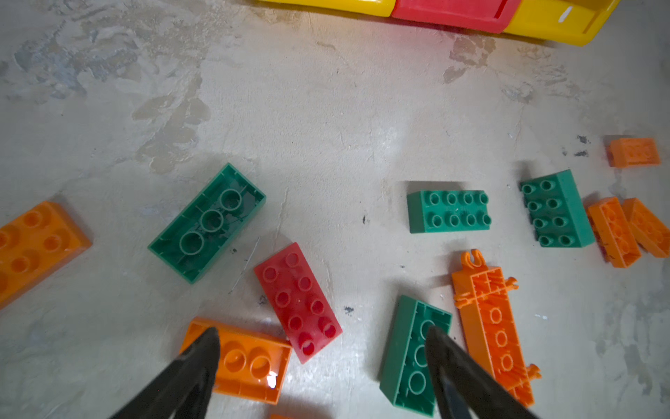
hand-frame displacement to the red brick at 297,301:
15 mm to the left; 34 mm down; 48 mm forward
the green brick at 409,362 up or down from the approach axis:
down
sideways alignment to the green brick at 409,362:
63 mm to the right
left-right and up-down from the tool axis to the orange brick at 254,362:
41 mm to the left; 64 mm down
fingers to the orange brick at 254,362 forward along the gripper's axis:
29 mm
